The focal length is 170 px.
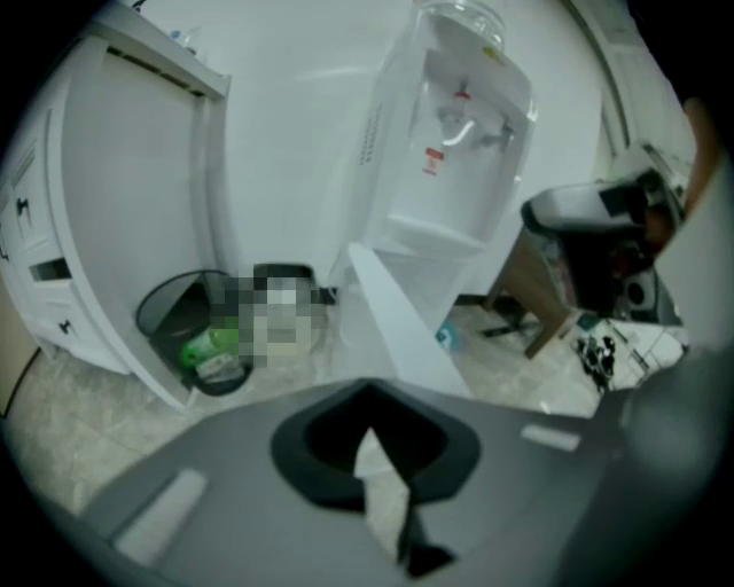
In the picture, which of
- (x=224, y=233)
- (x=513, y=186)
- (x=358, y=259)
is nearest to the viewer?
(x=358, y=259)

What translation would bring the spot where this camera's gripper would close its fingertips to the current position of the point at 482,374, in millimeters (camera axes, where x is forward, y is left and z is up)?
(484, -456, -278)

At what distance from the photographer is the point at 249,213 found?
0.449 m

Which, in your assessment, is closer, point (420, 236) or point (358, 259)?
point (358, 259)

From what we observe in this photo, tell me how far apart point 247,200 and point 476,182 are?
1.967 ft

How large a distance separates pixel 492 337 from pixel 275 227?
1.083m

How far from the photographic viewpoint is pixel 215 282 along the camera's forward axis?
1.569 ft

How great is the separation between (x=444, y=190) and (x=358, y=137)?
34.3 cm

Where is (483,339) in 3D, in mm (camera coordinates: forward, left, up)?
(755, -572, -232)

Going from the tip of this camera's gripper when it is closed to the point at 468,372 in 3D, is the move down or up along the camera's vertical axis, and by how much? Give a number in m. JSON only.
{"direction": "down", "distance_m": 0.257}

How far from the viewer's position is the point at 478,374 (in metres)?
0.592

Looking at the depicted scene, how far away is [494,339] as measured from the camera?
772 millimetres

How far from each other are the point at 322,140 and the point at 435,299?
0.551 metres

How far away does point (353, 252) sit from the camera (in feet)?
0.827

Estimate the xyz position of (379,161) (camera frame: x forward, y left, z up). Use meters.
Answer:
(0.216, -0.015, 0.193)

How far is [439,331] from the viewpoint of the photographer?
65.8 cm

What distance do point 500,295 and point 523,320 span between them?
0.304 meters

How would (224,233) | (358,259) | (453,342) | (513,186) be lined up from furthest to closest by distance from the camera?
(453,342), (224,233), (513,186), (358,259)

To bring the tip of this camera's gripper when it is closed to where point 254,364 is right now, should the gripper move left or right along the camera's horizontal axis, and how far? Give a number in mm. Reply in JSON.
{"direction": "left", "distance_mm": 340}

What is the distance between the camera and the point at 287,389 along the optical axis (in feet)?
1.341

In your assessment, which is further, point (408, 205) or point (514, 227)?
point (514, 227)

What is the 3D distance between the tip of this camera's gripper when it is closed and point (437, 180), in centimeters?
30.8

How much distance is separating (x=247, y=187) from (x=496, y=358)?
1171 mm

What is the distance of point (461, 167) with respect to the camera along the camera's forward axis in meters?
0.249

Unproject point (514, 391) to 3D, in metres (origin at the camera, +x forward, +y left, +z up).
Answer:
(0.543, -0.616, -0.415)

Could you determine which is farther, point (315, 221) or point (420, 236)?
point (315, 221)

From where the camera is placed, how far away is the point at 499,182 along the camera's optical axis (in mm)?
271
